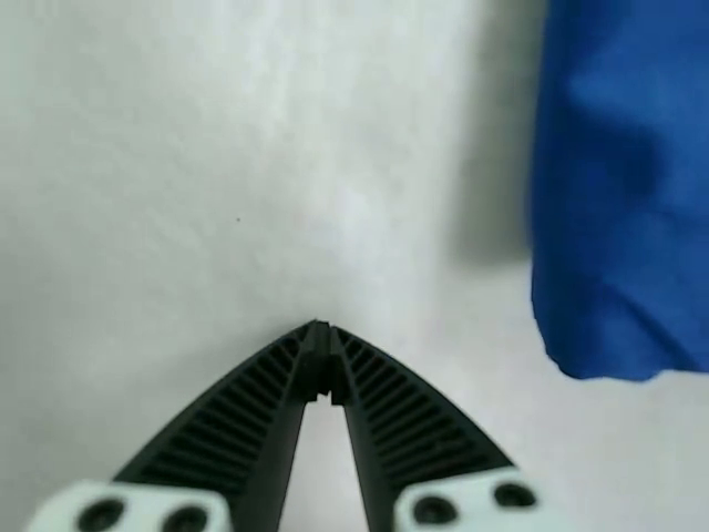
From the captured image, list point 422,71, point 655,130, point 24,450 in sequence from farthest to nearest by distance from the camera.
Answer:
point 24,450
point 422,71
point 655,130

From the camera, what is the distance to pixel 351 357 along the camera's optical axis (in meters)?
0.12

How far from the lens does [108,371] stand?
0.13 meters

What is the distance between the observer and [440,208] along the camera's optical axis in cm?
11.6

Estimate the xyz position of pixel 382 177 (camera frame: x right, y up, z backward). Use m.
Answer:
(0.007, 0.020, -0.115)

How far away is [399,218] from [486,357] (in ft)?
0.13

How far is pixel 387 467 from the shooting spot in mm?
82

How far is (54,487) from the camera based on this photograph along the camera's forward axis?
0.14 m

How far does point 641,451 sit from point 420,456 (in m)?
0.08

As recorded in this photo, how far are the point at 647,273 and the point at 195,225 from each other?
0.312ft

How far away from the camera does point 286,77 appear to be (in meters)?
0.11

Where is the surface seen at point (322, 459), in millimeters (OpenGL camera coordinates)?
(-8, -51, -132)

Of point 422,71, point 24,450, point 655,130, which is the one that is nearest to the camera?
point 655,130

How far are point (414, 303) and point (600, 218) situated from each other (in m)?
0.05

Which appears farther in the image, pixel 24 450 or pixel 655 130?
pixel 24 450

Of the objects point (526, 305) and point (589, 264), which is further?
point (526, 305)

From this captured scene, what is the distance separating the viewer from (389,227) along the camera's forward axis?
11.7 cm

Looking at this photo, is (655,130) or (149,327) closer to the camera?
(655,130)

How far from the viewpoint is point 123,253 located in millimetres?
123

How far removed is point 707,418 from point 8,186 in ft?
0.59

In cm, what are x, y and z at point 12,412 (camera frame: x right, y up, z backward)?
(-9.2, -3.9, -13.4)

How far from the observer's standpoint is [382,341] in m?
0.12

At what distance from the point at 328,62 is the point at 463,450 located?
0.08 metres
